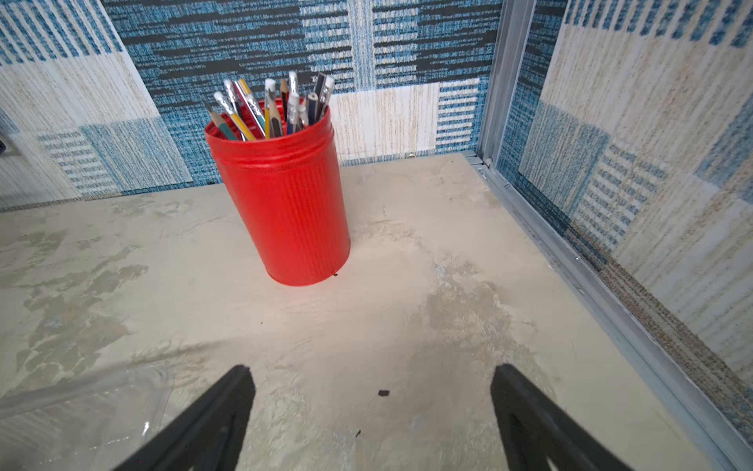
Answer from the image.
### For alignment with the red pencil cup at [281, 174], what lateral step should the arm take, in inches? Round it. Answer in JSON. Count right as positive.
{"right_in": -3}

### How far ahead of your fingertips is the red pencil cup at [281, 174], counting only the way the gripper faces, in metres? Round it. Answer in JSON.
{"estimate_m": 0.15}

